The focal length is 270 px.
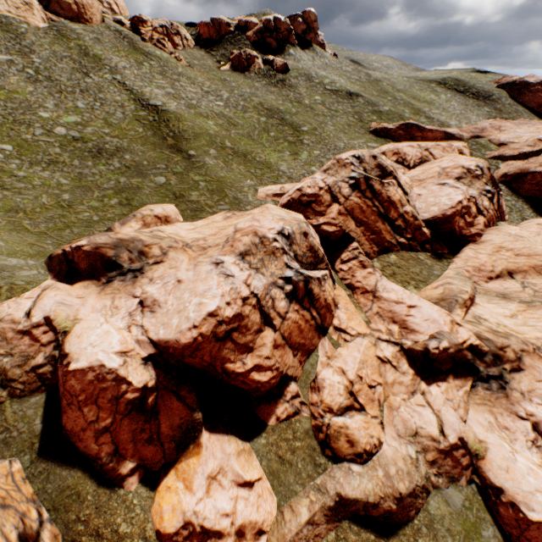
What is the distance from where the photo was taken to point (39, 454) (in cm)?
1422

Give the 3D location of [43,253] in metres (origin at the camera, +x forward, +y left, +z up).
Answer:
(21.23, 17.82, 1.36)

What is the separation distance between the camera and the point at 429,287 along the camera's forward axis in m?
25.8

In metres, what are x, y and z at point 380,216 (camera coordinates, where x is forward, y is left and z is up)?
(28.69, -11.61, 5.78)

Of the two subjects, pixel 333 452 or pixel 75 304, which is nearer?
pixel 333 452

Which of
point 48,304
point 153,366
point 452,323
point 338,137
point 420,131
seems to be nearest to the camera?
point 153,366

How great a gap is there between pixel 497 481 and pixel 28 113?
53.5 meters

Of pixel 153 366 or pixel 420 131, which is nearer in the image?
pixel 153 366

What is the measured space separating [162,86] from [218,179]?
2336 centimetres

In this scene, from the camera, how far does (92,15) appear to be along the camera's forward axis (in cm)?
4788

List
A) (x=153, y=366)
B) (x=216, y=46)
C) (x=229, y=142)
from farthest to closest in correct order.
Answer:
1. (x=216, y=46)
2. (x=229, y=142)
3. (x=153, y=366)

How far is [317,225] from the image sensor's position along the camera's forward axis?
1072 inches

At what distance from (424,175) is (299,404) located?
115 ft

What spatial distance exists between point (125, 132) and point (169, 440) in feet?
116

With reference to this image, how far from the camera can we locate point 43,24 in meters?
42.9

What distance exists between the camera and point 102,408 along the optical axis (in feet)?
46.5

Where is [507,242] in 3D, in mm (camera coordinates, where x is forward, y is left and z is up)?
(29766, -25998, 3116)

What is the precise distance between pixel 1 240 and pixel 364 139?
165ft

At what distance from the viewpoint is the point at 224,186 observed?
3191 cm

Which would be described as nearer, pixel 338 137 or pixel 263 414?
pixel 263 414

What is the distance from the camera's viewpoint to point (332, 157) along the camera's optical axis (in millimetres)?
40938

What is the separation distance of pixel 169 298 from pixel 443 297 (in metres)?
22.7

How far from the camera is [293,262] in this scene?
1989 centimetres
